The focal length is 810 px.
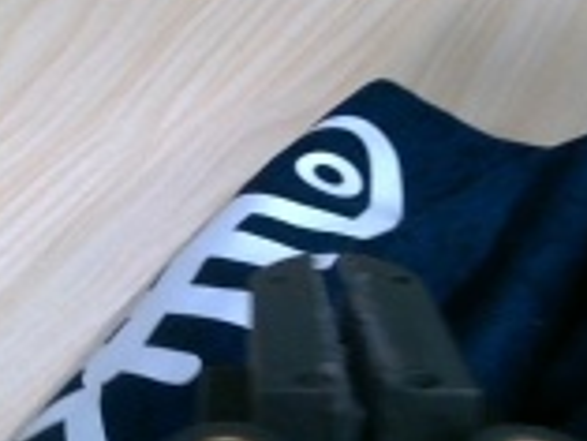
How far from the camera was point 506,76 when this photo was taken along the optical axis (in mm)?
357

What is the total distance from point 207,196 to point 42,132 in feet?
0.210

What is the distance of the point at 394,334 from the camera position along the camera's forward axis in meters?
0.088

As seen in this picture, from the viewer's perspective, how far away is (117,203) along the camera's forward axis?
0.903ft

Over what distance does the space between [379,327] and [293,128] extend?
22.8cm

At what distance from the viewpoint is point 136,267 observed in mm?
260

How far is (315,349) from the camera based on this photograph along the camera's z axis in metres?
0.086

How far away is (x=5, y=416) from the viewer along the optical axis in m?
0.220

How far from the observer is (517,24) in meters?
0.381

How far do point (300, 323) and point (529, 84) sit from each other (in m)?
0.291

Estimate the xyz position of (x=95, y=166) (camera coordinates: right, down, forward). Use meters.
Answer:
(-0.070, -0.019, 0.284)

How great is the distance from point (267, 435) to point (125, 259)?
0.196 metres

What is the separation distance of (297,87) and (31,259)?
0.427ft

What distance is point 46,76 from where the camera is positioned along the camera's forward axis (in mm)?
308

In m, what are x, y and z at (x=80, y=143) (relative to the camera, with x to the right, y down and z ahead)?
(-0.076, -0.027, 0.289)

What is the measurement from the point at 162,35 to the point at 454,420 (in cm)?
28.2

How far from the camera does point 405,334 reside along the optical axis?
0.288 ft

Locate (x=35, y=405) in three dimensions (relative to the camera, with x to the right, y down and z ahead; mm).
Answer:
(-73, 52, 224)
